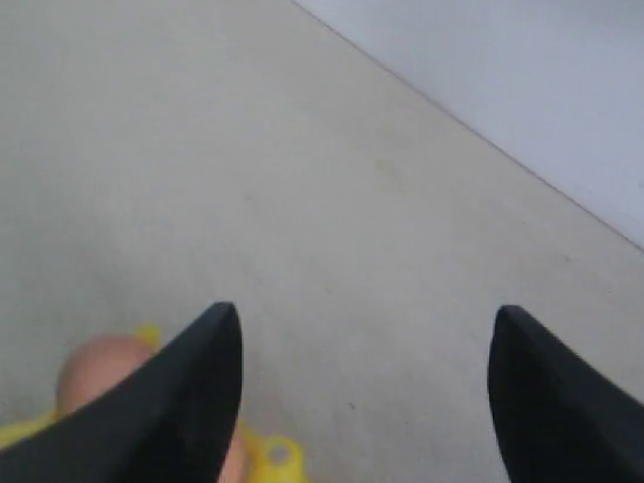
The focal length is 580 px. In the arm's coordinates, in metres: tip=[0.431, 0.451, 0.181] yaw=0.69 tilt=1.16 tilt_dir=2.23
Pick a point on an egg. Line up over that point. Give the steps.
Egg: pixel (106, 360)
Going straight down, the gripper lands: below the image
Error right in the image ~ -0.096 m
Error up in the image ~ 0.056 m
Image right, in the arm's axes = (cos(yaw), sin(yaw)) = (cos(0.69), sin(0.69)) = (0.771, 0.637)
Image up, in the arm's axes = (-sin(yaw), cos(yaw)) = (-0.637, 0.771)
Move = error right * image right + error up * image up = -0.096 * (0.771, 0.637) + 0.056 * (-0.637, 0.771) = (-0.110, -0.018) m
Goal = tip + move = (0.431, 0.451) + (-0.110, -0.018) = (0.321, 0.433) m
Distance to move = sqrt((-0.110)**2 + (-0.018)**2) = 0.111 m
Lined up before moving (within 0.02 m)? 0.111 >= 0.02, so no
